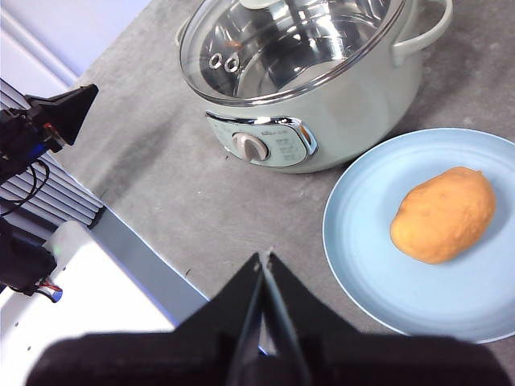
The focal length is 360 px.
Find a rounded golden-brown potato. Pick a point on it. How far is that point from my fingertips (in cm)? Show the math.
Where the fingertips would meet: pixel (263, 261), depth: about 13.4 cm
Rounded golden-brown potato: pixel (446, 213), depth: about 28.4 cm
Ahead = object depth - fingertip depth = 28.4 - 13.4 = 15.0 cm
Right of the fingertips: about 14.2 cm
Down from the fingertips: about -0.9 cm
Distance = sqrt(ahead^2 + right^2 + down^2) = sqrt(15.0^2 + 14.2^2 + (-0.9)^2) = 20.7 cm
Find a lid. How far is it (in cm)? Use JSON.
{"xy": [261, 52], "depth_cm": 47.0}
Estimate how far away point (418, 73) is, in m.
0.367
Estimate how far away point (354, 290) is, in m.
0.327
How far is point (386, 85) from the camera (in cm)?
33.1
